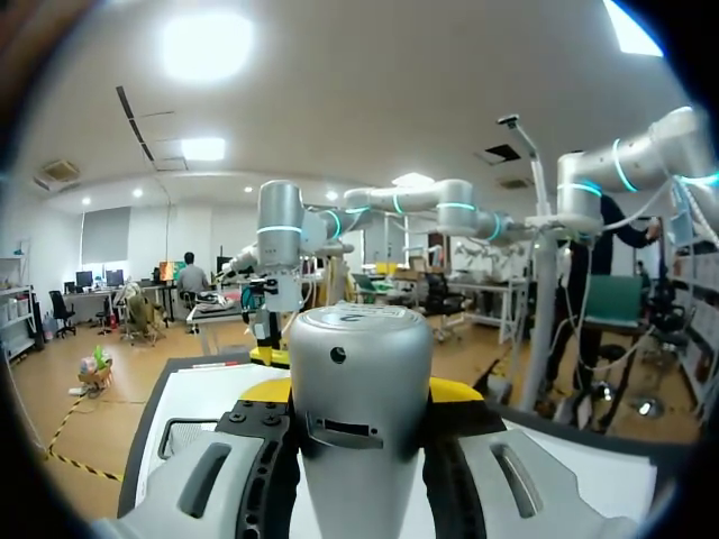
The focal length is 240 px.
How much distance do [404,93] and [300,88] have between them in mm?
970

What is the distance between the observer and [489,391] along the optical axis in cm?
104.1

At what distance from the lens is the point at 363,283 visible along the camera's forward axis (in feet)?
8.78

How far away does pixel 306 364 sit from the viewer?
7.0 centimetres

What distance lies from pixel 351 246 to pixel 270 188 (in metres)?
1.79

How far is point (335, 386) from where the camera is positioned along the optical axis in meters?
0.07

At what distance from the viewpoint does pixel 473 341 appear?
9.215 feet

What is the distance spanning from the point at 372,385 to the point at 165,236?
205.57 inches

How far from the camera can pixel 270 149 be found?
2.76 m

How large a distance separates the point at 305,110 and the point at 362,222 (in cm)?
198.2

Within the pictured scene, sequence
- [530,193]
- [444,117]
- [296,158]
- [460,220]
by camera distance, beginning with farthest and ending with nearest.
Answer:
1. [530,193]
2. [296,158]
3. [444,117]
4. [460,220]

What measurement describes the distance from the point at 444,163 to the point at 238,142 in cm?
297.7

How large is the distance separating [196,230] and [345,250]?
362.7cm

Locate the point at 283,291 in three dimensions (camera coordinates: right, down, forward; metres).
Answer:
(-0.165, 0.027, 0.462)

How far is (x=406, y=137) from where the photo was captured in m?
2.59

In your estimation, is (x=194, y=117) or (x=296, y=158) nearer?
(x=194, y=117)

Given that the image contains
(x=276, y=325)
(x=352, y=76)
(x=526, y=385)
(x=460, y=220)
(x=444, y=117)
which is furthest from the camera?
(x=444, y=117)

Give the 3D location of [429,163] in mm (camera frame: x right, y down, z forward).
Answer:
(998, -1782, 3296)

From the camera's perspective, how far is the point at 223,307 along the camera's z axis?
1.42 meters

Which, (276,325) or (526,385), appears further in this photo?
(526,385)

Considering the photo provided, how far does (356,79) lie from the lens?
5.016ft

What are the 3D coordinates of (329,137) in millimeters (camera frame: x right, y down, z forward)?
(-448, -1772, 2601)

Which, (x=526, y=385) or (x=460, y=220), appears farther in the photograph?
(x=526, y=385)
